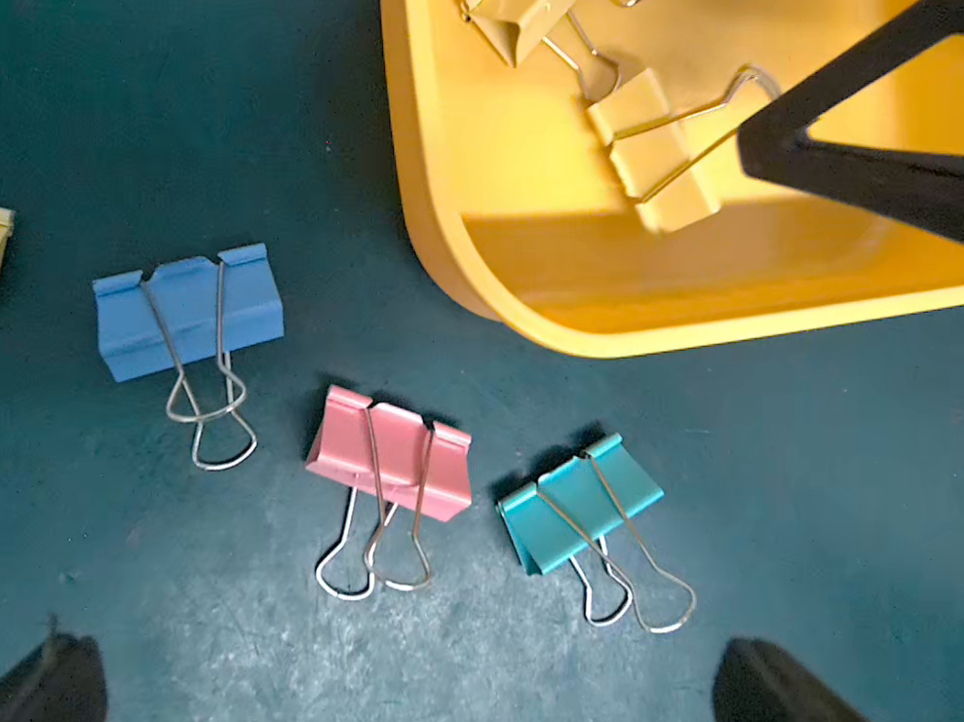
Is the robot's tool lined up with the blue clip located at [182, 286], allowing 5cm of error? no
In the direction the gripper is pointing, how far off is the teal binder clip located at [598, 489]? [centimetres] about 11.8cm
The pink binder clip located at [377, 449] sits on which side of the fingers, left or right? left
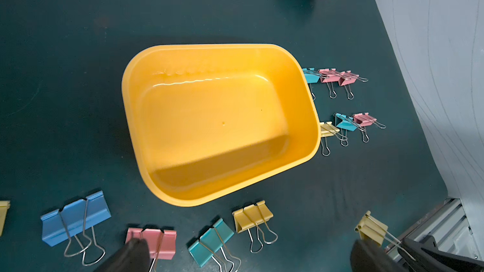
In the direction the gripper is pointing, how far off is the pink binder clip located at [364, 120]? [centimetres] about 36.0cm
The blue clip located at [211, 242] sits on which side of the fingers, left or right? left
